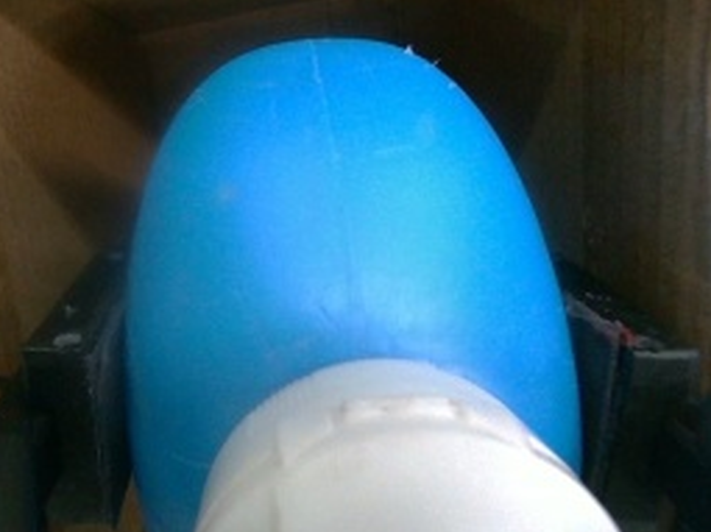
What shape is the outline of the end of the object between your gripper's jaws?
Rounded, like an oval
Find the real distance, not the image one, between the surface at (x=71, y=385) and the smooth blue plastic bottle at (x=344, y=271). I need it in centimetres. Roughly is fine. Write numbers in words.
four centimetres
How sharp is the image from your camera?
Somewhat soft and blurry
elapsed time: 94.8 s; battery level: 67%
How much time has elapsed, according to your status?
94.8 s
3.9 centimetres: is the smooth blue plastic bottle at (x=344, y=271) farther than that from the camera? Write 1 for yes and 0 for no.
1
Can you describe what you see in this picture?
A smooth blue plastic object with a white, cap-like part sits between two dark gripper jaws, with brown wood-like surfaces around it.
